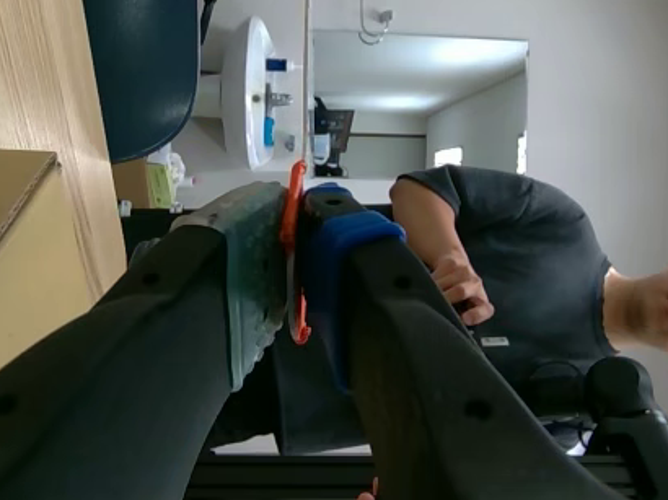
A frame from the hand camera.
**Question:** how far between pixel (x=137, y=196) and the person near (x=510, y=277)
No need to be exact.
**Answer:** 60in

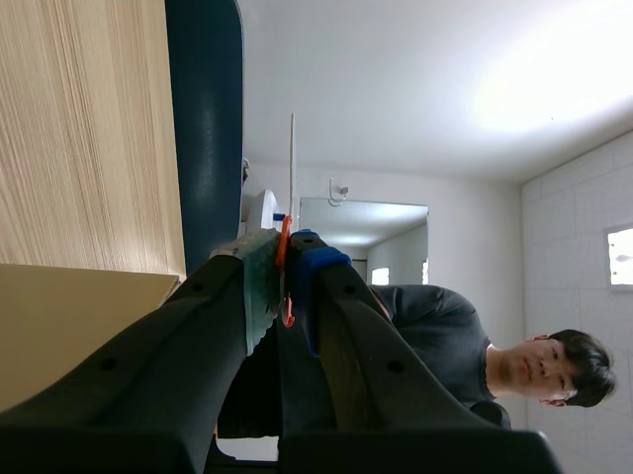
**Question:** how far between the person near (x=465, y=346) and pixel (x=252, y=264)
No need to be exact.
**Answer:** 41in

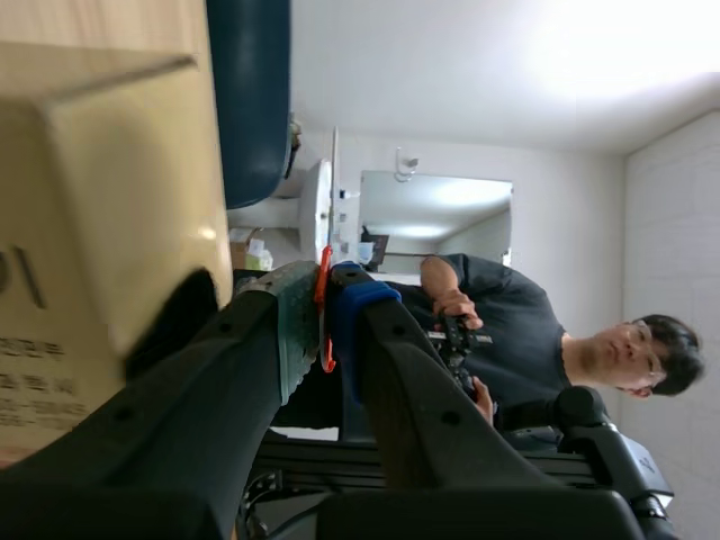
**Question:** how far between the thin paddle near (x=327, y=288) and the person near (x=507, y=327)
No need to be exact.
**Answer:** 42in

